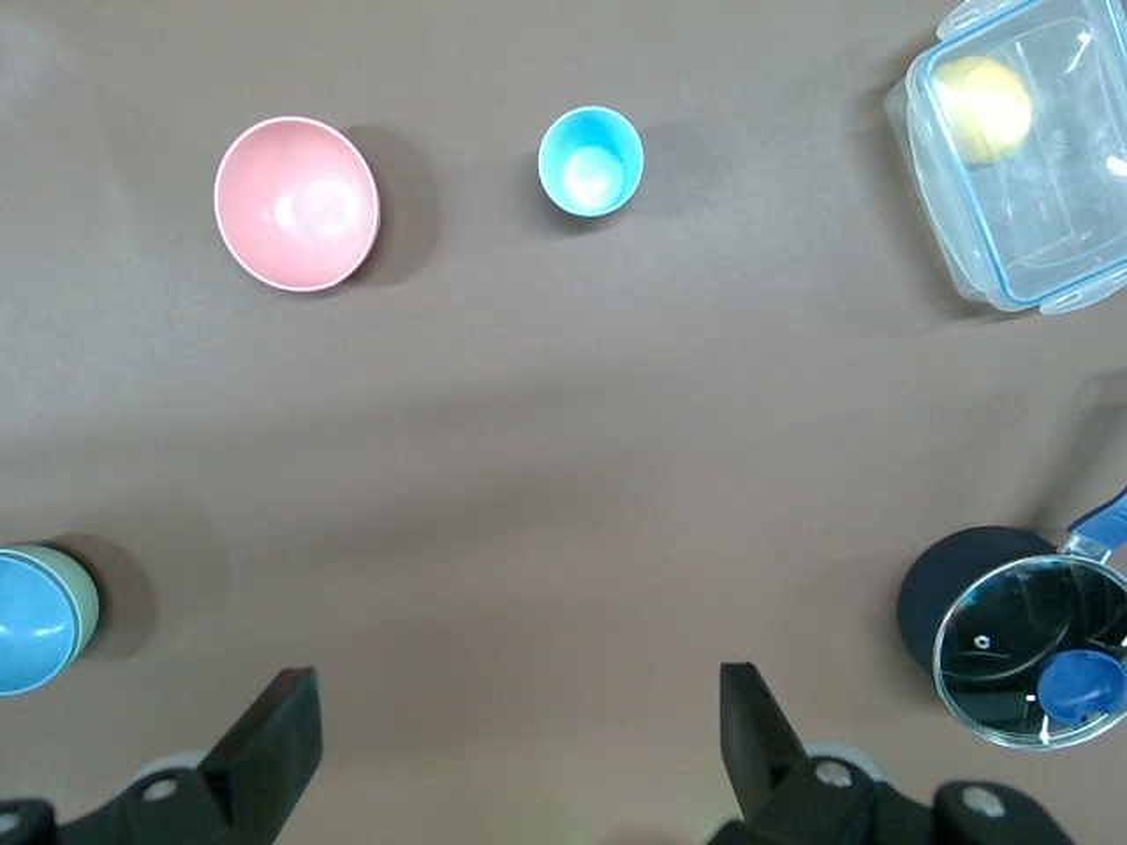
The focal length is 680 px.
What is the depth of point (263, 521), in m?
0.652
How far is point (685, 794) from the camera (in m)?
0.684
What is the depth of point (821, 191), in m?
0.566
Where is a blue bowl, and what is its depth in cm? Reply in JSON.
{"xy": [592, 159], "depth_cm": 56.7}
